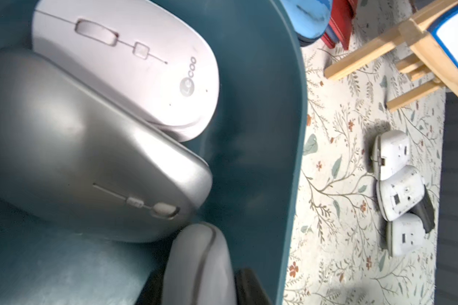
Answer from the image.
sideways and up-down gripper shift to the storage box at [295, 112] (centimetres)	5.0 to the right; 4.3 up
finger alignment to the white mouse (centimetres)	3.2 to the left; 7.2 up
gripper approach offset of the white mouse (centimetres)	5.3
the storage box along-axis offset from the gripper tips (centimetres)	5.8
